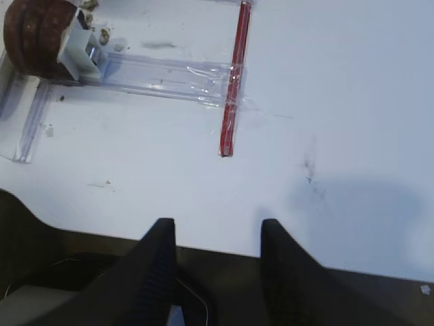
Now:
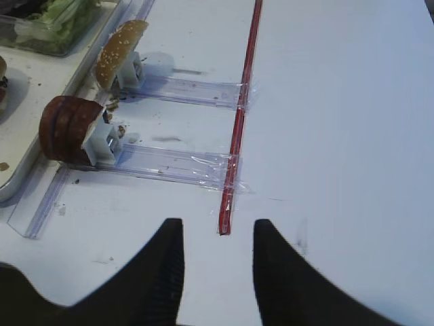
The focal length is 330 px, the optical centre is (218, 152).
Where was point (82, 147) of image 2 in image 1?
[58, 60]
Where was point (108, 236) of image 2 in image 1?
[101, 159]
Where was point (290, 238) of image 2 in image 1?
[297, 159]
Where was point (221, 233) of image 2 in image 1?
[223, 155]
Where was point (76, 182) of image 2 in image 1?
[61, 99]
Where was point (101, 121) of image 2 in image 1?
[76, 26]
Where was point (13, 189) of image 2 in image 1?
out of view
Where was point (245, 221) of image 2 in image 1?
[249, 142]
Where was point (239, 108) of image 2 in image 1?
[243, 2]
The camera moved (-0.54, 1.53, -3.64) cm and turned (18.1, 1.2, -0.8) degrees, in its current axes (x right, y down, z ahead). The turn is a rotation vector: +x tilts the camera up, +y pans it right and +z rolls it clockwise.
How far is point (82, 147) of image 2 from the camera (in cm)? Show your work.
Same point in image 1: (58, 60)
Lens distortion: small
Without the rotation = (58, 60) rotated by (-18.1, -1.2, 0.8) degrees = (56, 164)
Parallax in x = 56 - 82 = -26 px
Pixels from centre = 56 - 218 = -162 px
Depth = (focal length * move right - pixels from centre * move ahead) / parallax = (330 * (-0.54) - (-162) * (-3.64)) / (-26) = (-178.2 - 589.68) / (-26) = -767.88 / (-26) = 29.5 cm
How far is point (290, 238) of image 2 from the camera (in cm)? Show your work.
Same point in image 1: (297, 159)
Lens distortion: small
Without the rotation = (297, 159) rotated by (-18.1, -1.2, 0.8) degrees = (293, 269)
Parallax in y = 269 - 238 = 31 px
Pixels from centre = 269 - 152 = 117 px
Depth = (focal length * move down - pixels from centre * move ahead) / parallax = (330 * 1.53 - 117 * (-3.64)) / 31 = (504.9 - (-425.88)) / 31 = 930.78 / 31 = 30.0 cm
